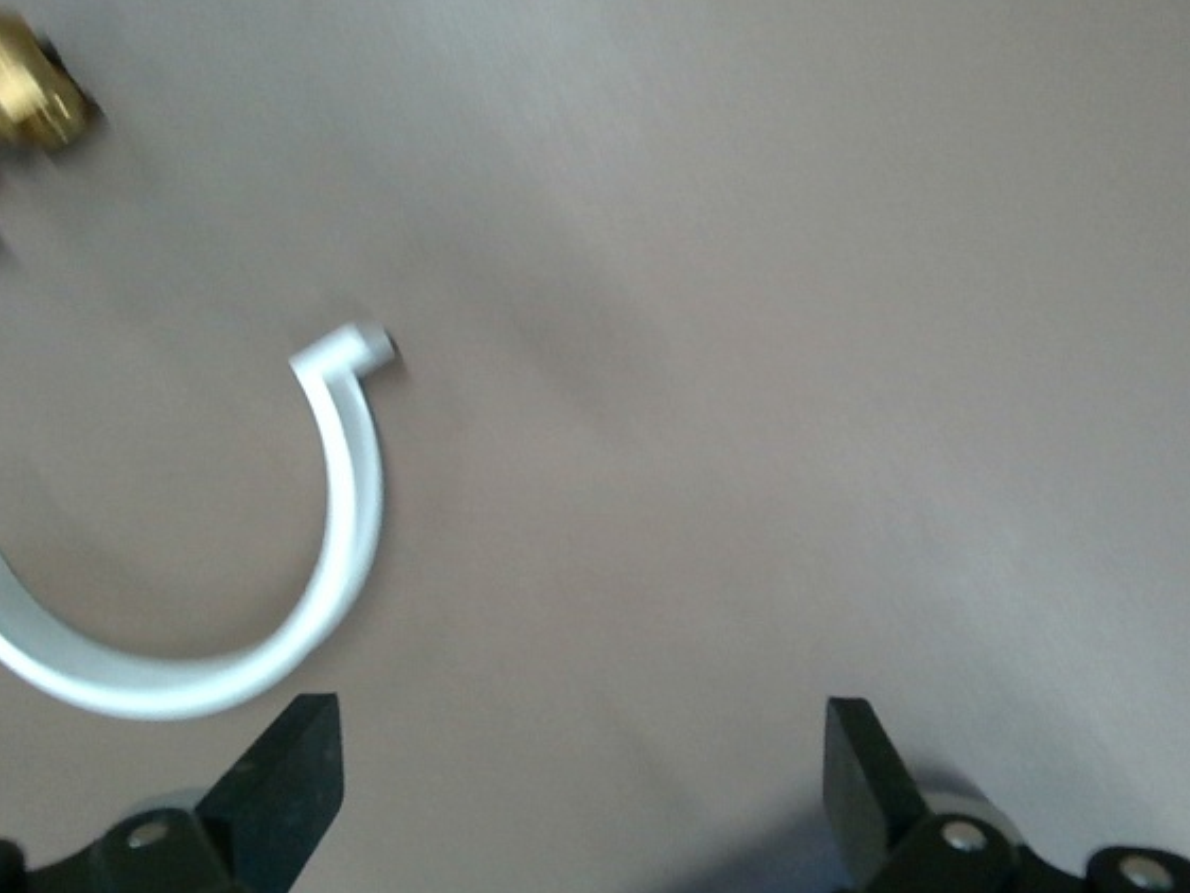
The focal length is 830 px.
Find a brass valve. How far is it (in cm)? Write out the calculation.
Position in the image: (13, 94)
Edge pixels: (21, 20), (21, 145)
Size in pixels = 145 - 20 = 125 px
Physical size ≈ 4.0 cm
Depth = focal length × physical size / size in pixels = 830 × 4.0 / 125 = 26.6 cm
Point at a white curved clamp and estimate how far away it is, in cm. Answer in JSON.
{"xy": [60, 660], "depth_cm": 29.2}
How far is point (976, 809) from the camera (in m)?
0.295
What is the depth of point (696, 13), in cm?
26.9
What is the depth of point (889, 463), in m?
0.283
